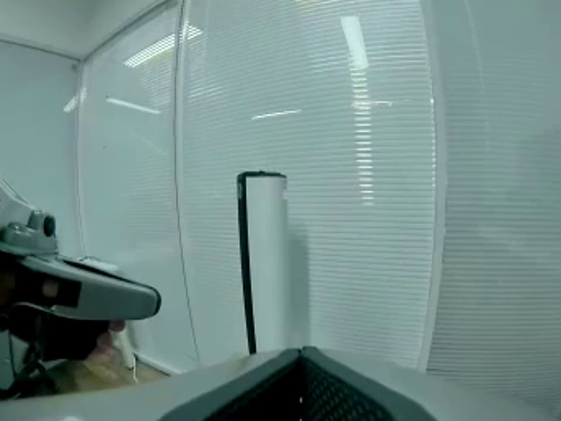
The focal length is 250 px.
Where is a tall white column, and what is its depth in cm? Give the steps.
Position in the image: (265, 260)
Edge pixels: (242, 263), (289, 260)
Size in the image = sqrt((289 - 242)^2 + (263 - 260)^2) = 47 px
Actual size: about 14.3 cm
Depth = focal length * actual size / size in the image = 250 * 14.3 / 47 = 76.1 cm
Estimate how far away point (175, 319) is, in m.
1.309
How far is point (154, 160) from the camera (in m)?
1.189
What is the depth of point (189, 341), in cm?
130.0
